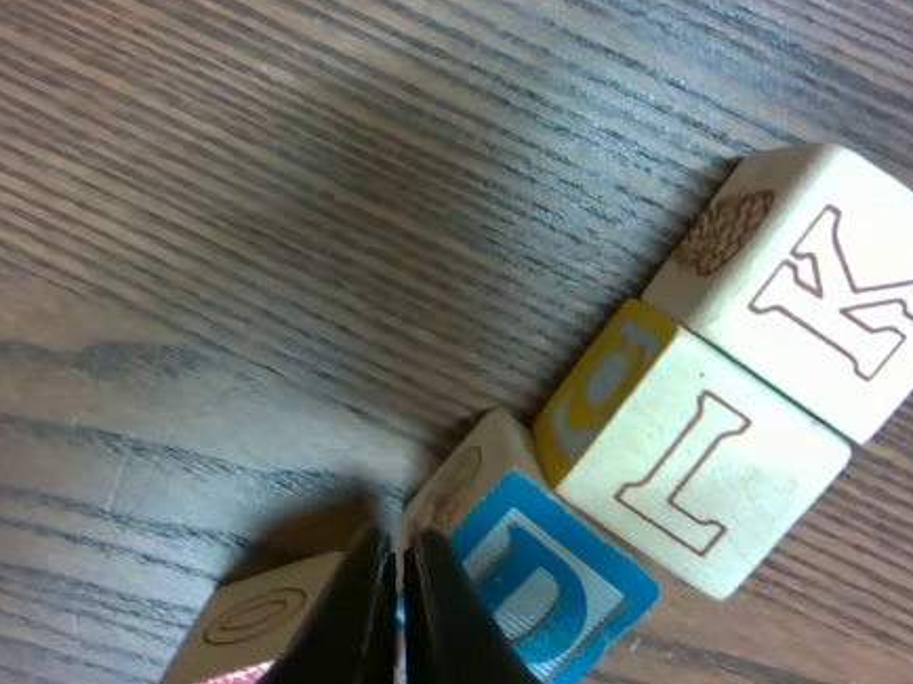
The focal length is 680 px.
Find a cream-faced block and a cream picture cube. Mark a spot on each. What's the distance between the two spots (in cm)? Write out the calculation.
Cream-faced block: at (825, 276), depth: about 8.9 cm
Cream picture cube: at (255, 613), depth: about 12.1 cm
Gap across the image: about 10.0 cm
Depth gap = 12.1 - 8.9 = 3.2 cm
Total distance = sqrt(gap across the image^2 + depth gap^2) = sqrt(10.0^2 + 3.2^2) = 10.5 cm
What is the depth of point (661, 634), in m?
0.13
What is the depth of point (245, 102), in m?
0.12
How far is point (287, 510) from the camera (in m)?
0.13
